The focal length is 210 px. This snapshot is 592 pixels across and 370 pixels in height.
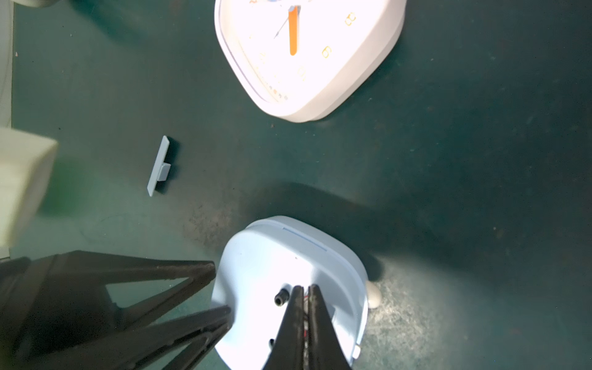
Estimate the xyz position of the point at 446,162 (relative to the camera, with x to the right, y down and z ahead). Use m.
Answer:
(0.080, -0.010, 0.114)

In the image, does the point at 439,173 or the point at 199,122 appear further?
the point at 199,122

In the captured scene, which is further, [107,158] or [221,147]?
[107,158]

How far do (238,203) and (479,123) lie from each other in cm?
16.6

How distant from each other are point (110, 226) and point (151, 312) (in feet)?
0.668

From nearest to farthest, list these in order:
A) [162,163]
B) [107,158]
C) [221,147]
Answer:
[221,147] < [162,163] < [107,158]

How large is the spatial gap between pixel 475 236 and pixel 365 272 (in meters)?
0.061

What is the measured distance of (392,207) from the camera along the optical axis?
0.126 meters

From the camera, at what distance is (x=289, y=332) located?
71 millimetres

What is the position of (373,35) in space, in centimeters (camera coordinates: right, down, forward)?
(3.3, -6.2, 9.4)

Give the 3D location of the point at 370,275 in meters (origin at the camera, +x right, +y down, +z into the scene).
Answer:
(0.045, 0.056, 0.132)

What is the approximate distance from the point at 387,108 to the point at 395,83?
0.046ft

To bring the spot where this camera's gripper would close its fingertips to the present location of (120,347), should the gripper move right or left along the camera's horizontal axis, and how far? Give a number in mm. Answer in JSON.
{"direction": "left", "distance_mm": 73}

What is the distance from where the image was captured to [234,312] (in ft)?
0.417

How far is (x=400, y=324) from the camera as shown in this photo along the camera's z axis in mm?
126

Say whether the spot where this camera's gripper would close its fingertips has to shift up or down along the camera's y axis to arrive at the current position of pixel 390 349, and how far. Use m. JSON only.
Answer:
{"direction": "down", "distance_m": 0.047}

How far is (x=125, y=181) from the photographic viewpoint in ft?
0.795

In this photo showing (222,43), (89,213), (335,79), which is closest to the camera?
(335,79)

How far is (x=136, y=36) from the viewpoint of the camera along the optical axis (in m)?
0.223

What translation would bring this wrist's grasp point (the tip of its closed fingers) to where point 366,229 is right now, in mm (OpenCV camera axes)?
(42, -22, 37)

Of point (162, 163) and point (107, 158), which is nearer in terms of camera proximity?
point (162, 163)

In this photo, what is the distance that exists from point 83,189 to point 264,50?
0.337m

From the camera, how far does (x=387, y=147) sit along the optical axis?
0.413ft

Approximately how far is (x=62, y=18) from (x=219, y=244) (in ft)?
1.281

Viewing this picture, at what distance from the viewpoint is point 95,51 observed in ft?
0.850

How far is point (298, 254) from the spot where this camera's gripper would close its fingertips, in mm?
20

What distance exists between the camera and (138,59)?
0.224 metres
